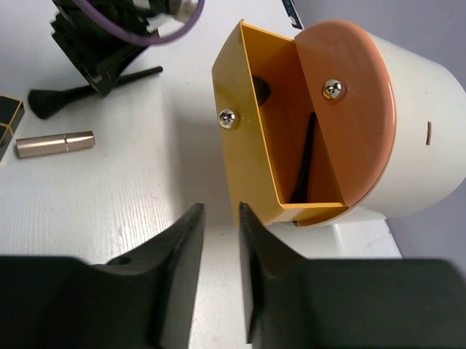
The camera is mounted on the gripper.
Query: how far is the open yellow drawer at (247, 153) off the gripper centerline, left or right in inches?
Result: 0.8 in right
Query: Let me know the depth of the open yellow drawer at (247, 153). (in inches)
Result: 11.2 in
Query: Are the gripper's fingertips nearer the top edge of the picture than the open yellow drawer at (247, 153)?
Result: no
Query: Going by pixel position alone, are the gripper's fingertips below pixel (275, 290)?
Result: no
